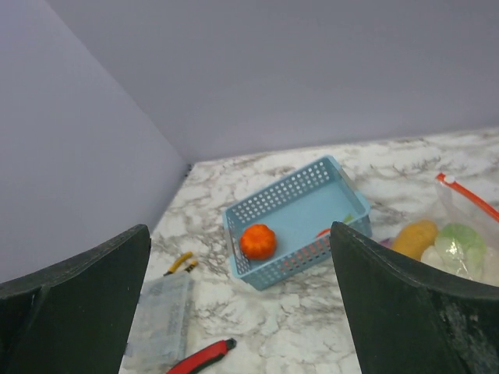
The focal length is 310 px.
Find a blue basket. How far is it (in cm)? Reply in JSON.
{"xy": [300, 206], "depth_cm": 75.9}
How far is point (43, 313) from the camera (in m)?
0.071
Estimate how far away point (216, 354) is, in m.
0.585
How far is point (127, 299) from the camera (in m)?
0.119
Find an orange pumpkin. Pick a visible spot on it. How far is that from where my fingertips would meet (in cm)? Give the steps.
Where the fingertips would meet: pixel (239, 229), depth ≈ 14.9 cm
Orange pumpkin: pixel (259, 241), depth ≈ 67.1 cm
Forward = object depth - fingertip depth = 67.1 - 14.9 = 52.2 cm
Right of the fingertips ≈ 2.3 cm
Down from the fingertips ≈ 9.7 cm
Straight-line distance = √(forward² + right² + down²) = √(52.2² + 2.3² + 9.7²) = 53.1 cm
